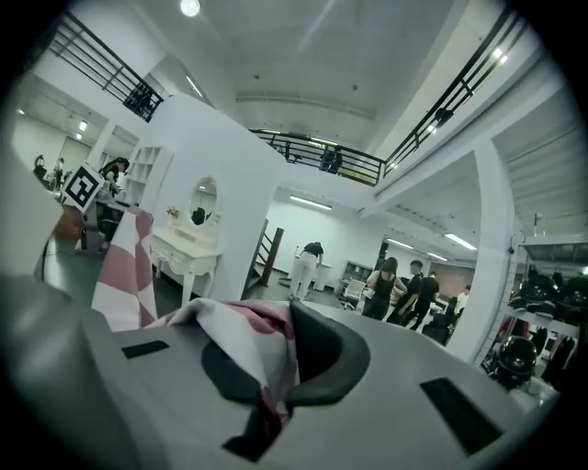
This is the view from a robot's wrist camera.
Prompt: Compute the depth of the point at (249, 179) in camera coordinates. Use metres.
Response: 1.5 meters

Prompt: At what distance from the camera does the point at (163, 251) appear? Use metres.
Response: 1.1 meters

Prompt: Which would the camera see as farther away: the point at (374, 242) or the point at (197, 193)?
Response: The point at (374, 242)

Prompt: Depth reading at the point at (230, 278)? Use metres.
Response: 1.5 meters

Prompt: How much distance separates the camera from the point at (264, 208)? Use metres.
Response: 1.5 meters

